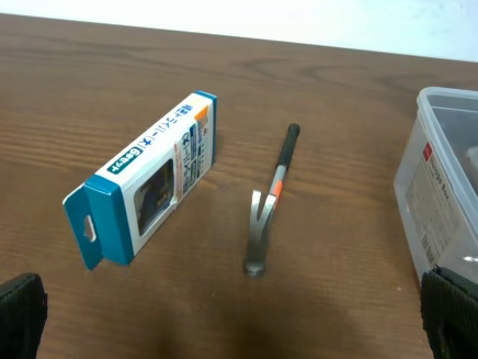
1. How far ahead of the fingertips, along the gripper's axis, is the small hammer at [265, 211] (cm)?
12.8
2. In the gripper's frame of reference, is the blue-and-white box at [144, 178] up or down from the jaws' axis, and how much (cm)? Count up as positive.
-4.2
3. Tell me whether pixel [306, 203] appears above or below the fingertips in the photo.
Above
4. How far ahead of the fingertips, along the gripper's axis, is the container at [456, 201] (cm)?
10.5
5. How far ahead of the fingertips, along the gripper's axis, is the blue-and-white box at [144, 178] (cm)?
13.8
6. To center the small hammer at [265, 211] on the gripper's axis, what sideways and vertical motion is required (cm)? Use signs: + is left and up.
-1.4, -6.1
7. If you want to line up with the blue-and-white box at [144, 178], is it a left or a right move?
left
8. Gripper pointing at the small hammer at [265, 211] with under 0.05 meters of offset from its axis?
No
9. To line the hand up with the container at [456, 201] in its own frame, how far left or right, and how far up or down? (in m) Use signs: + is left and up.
-0.124, -0.039
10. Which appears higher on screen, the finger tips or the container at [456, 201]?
The container at [456, 201]
